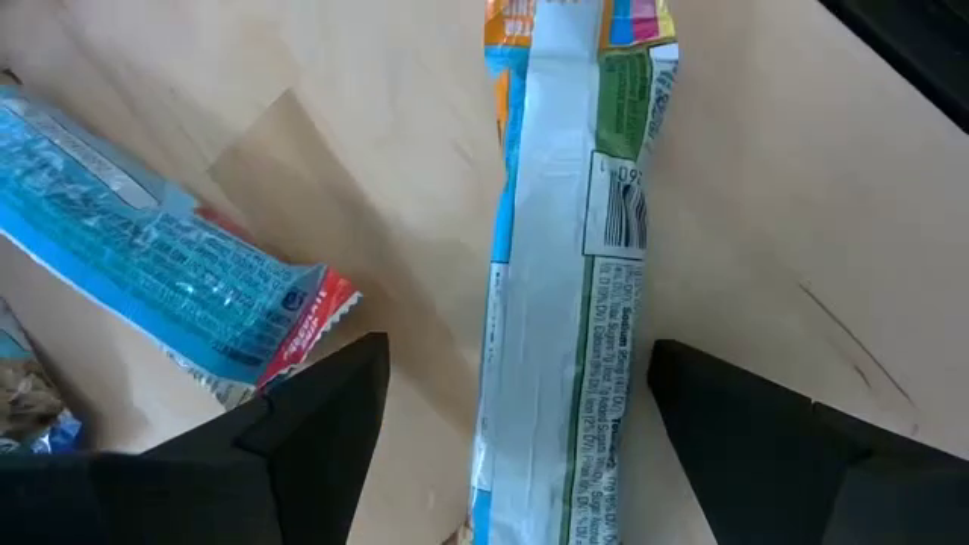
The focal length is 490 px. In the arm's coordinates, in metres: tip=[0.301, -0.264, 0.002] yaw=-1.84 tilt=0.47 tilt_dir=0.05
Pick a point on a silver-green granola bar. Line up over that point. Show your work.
Silver-green granola bar: at (562, 320)
Spot straight below the gripper: (533, 361)
Offset right in the picture ~ 0.007 m
Offset up in the picture ~ 0.009 m
Picture right, in the arm's axes = (cos(yaw), sin(yaw)) = (cos(-1.84), sin(-1.84)) = (-0.266, -0.964)
Picture up, in the arm's axes = (-sin(yaw), cos(yaw)) = (0.964, -0.266)
Move = offset right * picture right + offset up * picture up = 0.007 * (-0.266, -0.964) + 0.009 * (0.964, -0.266) = (0.007, -0.009) m
Goal = tip + move = (0.301, -0.264) + (0.007, -0.009) = (0.308, -0.273) m
Distance to move = sqrt(0.007**2 + (-0.009)**2) = 0.011 m
Lined up to begin with (within 0.02 m)? 0.011 < 0.02, so yes
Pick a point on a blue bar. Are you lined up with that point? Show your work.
Blue bar: at (161, 280)
Spot straight below the gripper: (533, 361)
Offset right in the picture ~ -0.084 m
Offset up in the picture ~ 0.018 m
Picture right, in the arm's axes = (cos(yaw), sin(yaw)) = (cos(-1.84), sin(-1.84)) = (-0.266, -0.964)
Picture up, in the arm's axes = (-sin(yaw), cos(yaw)) = (0.964, -0.266)
Move = offset right * picture right + offset up * picture up = -0.084 * (-0.266, -0.964) + 0.018 * (0.964, -0.266) = (0.040, 0.076) m
Goal = tip + move = (0.301, -0.264) + (0.040, 0.076) = (0.341, -0.188) m
Distance to move = sqrt(0.040**2 + 0.076**2) = 0.086 m
Lined up (within 0.02 m)? 0.086 >= 0.02, so no
